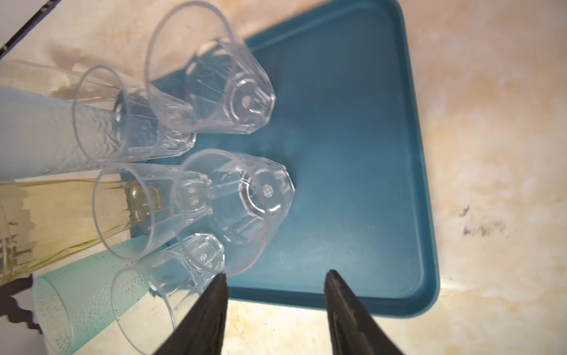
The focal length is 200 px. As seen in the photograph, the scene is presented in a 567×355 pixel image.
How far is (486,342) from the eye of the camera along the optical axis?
0.544ft

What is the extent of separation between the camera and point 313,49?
0.20 metres

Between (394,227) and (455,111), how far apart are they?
0.10 metres

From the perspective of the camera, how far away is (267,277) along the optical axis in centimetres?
23.6

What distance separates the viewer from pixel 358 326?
2.50 inches

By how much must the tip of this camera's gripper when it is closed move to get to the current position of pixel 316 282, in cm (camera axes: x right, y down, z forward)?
(4.3, 6.1, 11.9)

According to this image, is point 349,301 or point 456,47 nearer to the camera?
point 349,301

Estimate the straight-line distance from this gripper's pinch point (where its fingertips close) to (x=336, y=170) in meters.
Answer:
0.13

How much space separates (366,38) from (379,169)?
0.367ft

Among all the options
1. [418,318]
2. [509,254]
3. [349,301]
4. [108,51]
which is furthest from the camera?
[108,51]

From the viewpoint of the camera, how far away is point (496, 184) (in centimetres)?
15.7

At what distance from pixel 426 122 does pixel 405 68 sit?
48 millimetres

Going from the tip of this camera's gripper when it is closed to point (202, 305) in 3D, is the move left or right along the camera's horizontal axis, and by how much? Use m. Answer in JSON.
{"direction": "left", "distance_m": 0.028}

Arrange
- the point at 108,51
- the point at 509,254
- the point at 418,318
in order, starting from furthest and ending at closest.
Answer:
the point at 108,51, the point at 418,318, the point at 509,254

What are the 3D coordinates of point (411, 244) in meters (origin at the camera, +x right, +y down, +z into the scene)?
(0.122, 0.061, 0.179)

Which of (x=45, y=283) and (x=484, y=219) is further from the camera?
(x=45, y=283)

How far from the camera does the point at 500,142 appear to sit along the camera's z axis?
0.507 feet

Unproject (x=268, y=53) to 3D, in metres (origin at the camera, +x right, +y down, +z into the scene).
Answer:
(-0.009, -0.120, 0.216)

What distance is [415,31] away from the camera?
0.17 meters

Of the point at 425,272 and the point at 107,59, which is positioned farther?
the point at 107,59

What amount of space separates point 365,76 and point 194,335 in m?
0.21

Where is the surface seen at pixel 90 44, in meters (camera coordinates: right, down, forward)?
(-0.318, -0.201, 0.338)

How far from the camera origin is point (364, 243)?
0.19 meters

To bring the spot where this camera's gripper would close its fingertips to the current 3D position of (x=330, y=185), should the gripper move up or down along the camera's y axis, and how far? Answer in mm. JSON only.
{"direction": "up", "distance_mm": 38}

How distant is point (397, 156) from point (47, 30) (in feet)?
2.10

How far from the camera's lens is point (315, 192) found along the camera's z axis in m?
0.21

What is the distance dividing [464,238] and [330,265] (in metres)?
0.12
